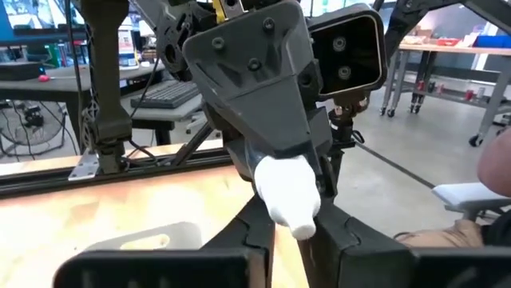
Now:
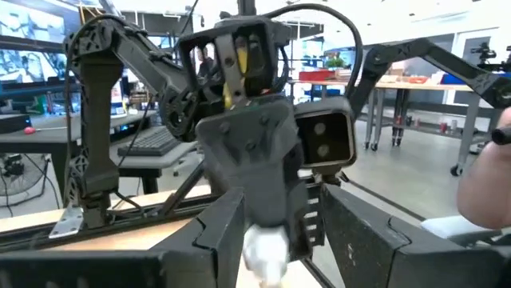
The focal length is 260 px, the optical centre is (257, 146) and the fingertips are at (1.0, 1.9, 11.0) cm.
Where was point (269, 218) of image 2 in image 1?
[286, 143]
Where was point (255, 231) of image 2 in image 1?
[268, 161]
